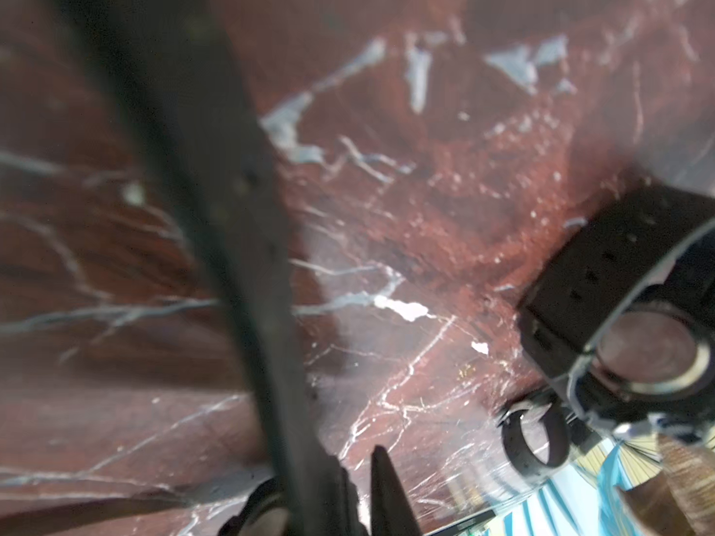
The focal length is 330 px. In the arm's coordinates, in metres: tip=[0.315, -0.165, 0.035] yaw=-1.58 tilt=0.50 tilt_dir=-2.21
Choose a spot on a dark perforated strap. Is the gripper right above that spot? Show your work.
Dark perforated strap: at (195, 186)
Where the gripper would land: (327, 405)
Offset right in the image ≈ -0.018 m
Offset up in the image ≈ 0.078 m
Image right, in the arm's axes = (cos(yaw), sin(yaw)) = (cos(-1.58), sin(-1.58)) = (-0.009, -1.000)
Image up, in the arm's axes = (-sin(yaw), cos(yaw)) = (1.000, -0.009)
Move = offset right * image right + offset up * image up = -0.018 * (-0.009, -1.000) + 0.078 * (1.000, -0.009) = (0.078, 0.017) m
Target = tip + move = (0.315, -0.165) + (0.078, 0.017) = (0.393, -0.148) m
Length of the move = sqrt(0.078^2 + 0.017^2) = 0.080 m
Lined up (within 0.02 m)? 0.080 >= 0.02, so no
